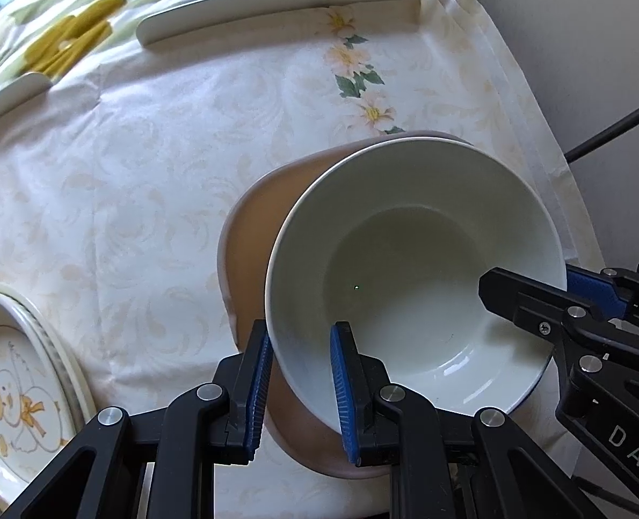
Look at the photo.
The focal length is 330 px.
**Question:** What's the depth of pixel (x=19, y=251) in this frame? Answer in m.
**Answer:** 0.186

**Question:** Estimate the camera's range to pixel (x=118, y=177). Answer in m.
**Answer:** 0.200

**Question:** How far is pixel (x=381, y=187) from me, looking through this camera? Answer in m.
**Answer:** 0.129

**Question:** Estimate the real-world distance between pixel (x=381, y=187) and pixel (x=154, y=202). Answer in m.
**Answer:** 0.151

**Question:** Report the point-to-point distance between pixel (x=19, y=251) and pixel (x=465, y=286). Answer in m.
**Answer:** 0.313

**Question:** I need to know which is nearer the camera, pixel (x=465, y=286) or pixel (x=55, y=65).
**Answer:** pixel (x=465, y=286)

